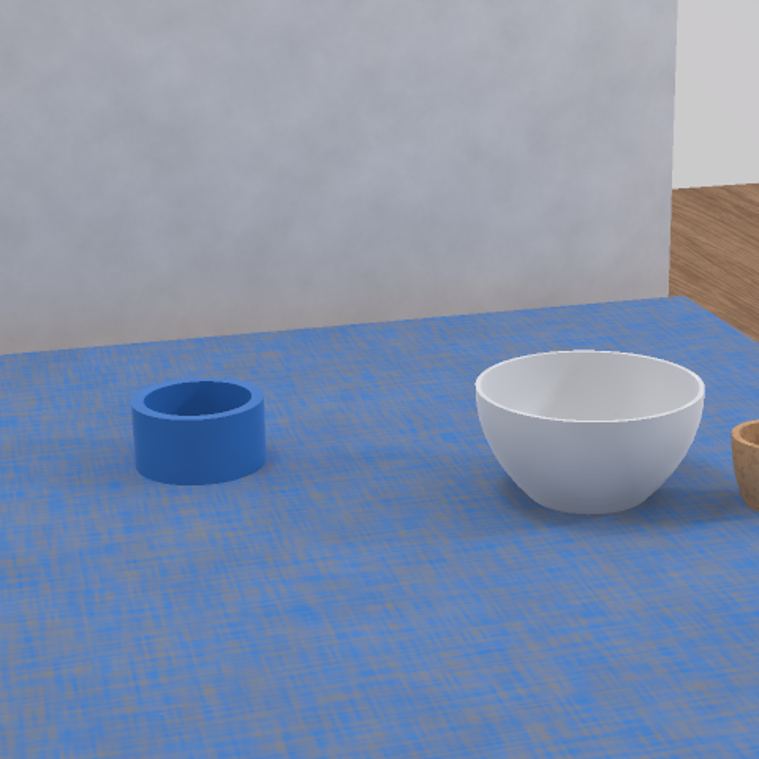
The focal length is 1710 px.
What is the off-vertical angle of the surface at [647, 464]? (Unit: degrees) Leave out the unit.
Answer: 21
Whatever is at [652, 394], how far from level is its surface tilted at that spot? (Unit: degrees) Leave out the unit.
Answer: 75
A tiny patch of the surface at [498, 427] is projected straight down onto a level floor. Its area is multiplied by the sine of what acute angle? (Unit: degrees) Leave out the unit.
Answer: 9
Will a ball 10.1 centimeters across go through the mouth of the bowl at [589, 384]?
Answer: yes
